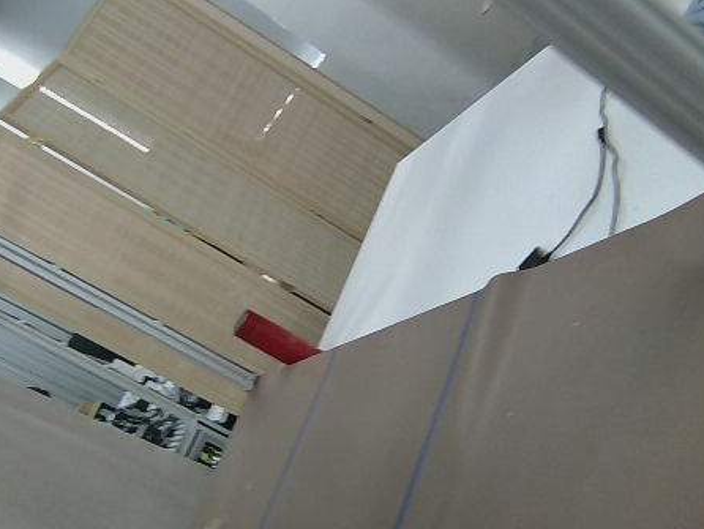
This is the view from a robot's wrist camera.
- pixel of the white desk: <502, 190>
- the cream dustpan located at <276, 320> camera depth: not visible
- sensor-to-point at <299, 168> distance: 2.43 m
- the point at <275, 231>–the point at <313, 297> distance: 0.25 m
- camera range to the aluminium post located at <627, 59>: 0.53 m
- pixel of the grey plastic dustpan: grey plastic dustpan not found
